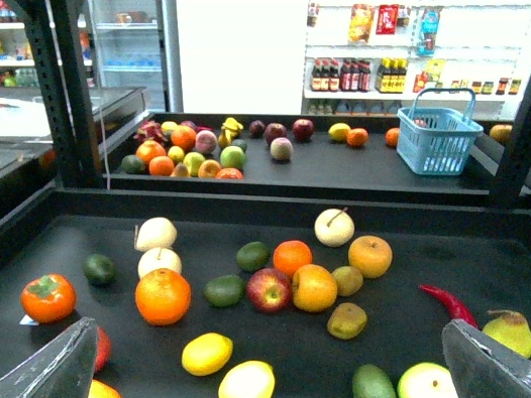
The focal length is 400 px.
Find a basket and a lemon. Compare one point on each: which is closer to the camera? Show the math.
Basket: pixel (437, 138), depth ≈ 131.9 cm
Lemon: pixel (208, 352), depth ≈ 60.2 cm
Compare the depths: 60.2 < 131.9
Closer to the camera: lemon
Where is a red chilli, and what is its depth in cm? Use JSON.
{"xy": [457, 309], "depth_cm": 71.1}
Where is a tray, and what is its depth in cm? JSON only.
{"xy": [493, 258], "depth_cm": 89.4}
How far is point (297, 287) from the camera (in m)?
0.73
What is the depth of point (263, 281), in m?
0.72
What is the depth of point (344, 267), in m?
0.80
